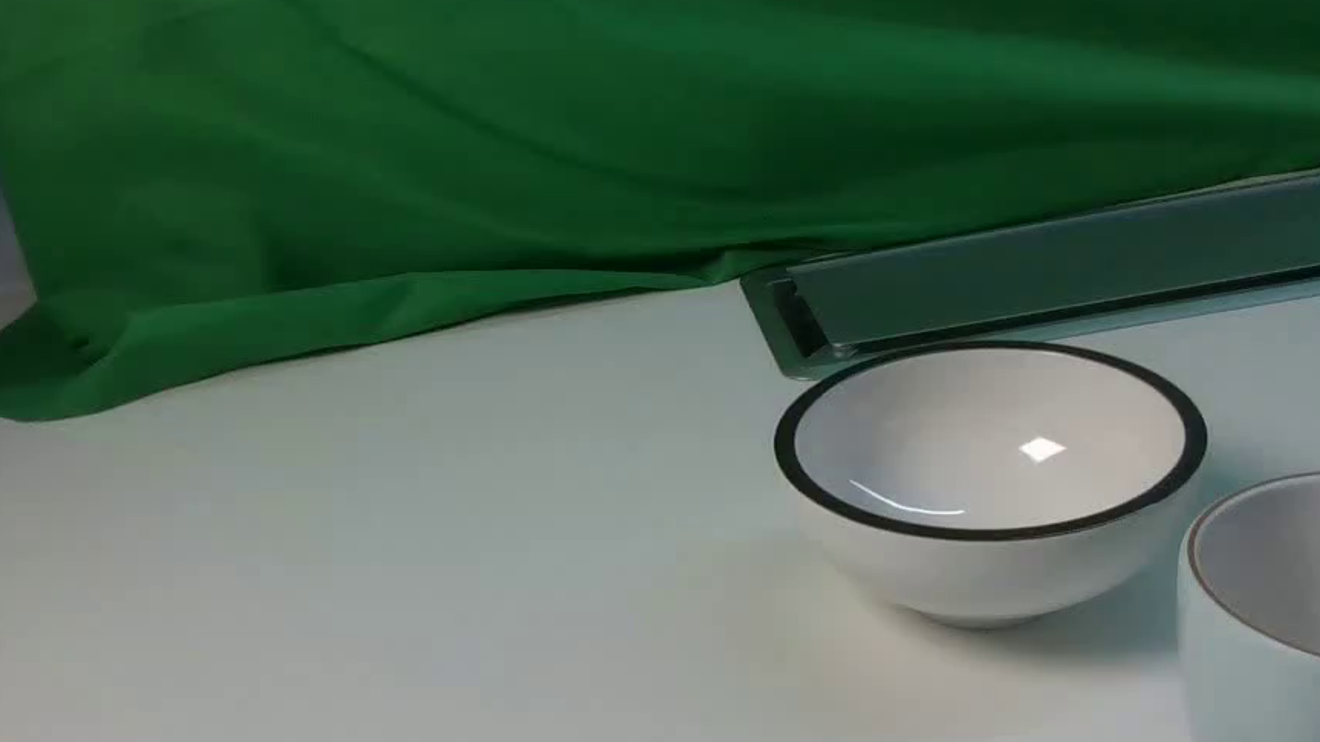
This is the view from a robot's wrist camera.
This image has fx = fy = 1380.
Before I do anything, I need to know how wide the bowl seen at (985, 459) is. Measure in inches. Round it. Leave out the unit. 4
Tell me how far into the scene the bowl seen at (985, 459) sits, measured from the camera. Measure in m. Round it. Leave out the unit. 0.43
